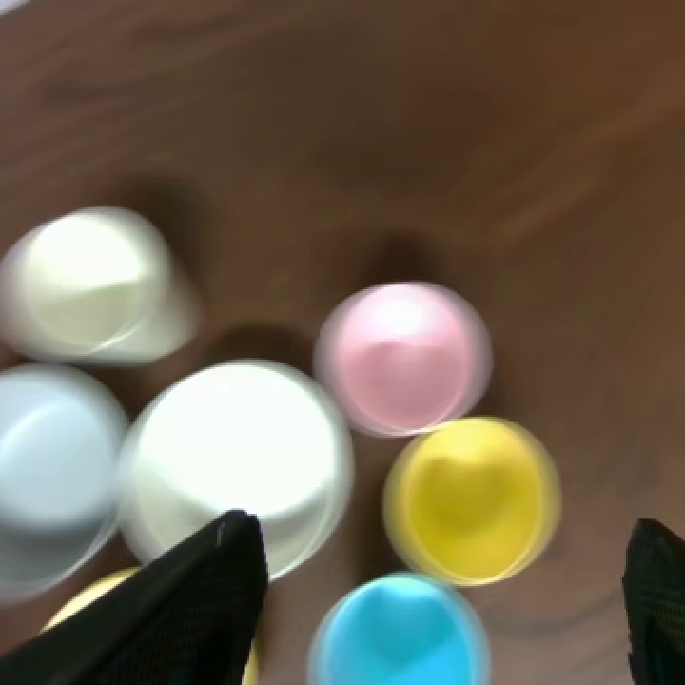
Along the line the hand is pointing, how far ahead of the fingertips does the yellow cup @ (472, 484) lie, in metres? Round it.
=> 0.23 m ahead.
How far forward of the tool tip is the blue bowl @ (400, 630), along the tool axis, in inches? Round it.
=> 7 in forward.
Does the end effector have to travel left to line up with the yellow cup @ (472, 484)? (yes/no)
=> no
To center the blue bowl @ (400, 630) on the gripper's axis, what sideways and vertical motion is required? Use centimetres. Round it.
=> Shift 2 cm left and 23 cm down.
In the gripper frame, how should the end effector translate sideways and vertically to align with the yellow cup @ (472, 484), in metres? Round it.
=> Move 0.02 m right and 0.16 m down.
